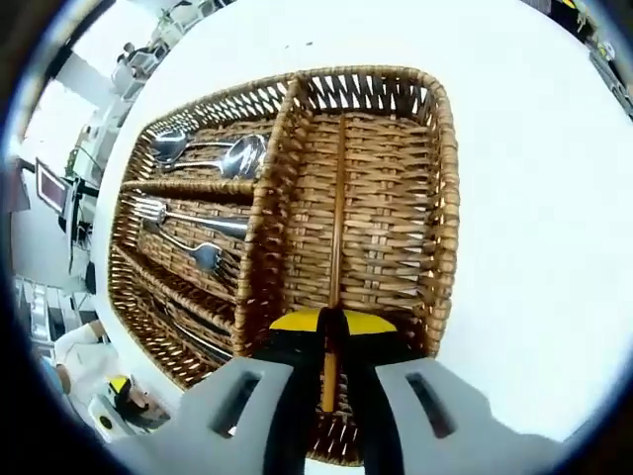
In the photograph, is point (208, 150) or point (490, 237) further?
point (208, 150)

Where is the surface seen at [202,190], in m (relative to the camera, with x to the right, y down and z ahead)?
(-0.083, -0.020, 0.120)

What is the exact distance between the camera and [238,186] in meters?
0.107

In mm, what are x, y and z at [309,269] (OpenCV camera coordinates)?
(-12, 30, 129)

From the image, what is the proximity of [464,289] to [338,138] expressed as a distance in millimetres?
134

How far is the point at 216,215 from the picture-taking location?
0.514ft

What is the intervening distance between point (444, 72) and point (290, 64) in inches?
6.44

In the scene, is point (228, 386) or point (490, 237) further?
point (490, 237)

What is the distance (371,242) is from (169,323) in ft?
0.719

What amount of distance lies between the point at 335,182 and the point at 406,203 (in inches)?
1.82

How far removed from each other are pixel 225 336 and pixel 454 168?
0.188 meters

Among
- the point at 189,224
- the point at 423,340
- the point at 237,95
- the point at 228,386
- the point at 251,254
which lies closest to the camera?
the point at 228,386

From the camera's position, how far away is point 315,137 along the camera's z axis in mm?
144

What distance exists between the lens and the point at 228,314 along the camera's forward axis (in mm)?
108

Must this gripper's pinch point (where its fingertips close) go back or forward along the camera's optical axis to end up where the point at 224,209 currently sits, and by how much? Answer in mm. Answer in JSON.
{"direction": "forward", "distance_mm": 28}

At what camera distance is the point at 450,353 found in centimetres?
10.3

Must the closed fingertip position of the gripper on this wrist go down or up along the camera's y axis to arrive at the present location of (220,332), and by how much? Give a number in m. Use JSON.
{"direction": "down", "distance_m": 0.035}

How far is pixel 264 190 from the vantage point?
0.331ft

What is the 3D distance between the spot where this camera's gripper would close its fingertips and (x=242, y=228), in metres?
0.091

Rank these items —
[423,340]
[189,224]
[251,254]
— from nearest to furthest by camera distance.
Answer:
1. [423,340]
2. [251,254]
3. [189,224]

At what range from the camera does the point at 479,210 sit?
11.6 centimetres

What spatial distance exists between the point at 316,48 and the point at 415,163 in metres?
0.186

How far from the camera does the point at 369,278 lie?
0.119 m

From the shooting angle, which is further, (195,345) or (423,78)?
(195,345)

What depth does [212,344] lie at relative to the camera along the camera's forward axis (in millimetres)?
138

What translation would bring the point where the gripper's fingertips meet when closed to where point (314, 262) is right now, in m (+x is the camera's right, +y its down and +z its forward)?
(-0.020, -0.030, 0.001)

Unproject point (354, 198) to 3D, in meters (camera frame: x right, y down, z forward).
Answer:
(0.016, -0.014, 0.130)
